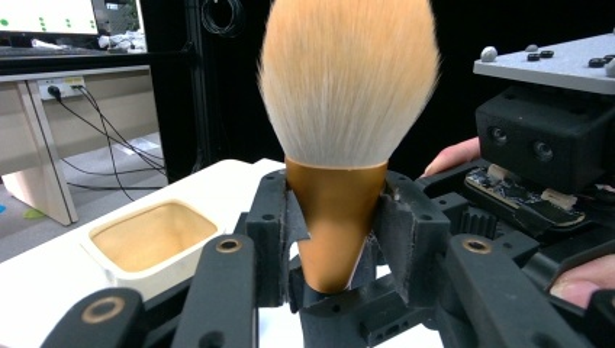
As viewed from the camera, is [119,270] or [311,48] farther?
[119,270]

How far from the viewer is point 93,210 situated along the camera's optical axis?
158.1cm

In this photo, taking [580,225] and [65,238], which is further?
[65,238]

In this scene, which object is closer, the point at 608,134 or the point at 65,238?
the point at 608,134

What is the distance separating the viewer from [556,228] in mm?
117

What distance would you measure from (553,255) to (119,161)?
235.9 centimetres

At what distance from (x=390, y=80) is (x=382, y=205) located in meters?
0.036

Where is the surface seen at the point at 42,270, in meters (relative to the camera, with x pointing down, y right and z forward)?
(0.112, -0.307, 0.363)

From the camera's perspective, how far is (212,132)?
1.333 metres

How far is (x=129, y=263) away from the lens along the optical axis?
0.260 m

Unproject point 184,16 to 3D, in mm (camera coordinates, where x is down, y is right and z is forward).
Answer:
(-588, -458, 1169)

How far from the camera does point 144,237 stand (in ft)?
0.872

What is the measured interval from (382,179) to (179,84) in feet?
4.388

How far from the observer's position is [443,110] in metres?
0.870

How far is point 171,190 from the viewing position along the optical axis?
1.846ft

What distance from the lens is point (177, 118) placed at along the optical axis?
1.317m

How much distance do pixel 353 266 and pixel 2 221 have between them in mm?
2033

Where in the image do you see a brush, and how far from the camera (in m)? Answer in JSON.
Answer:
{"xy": [341, 109], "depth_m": 0.071}
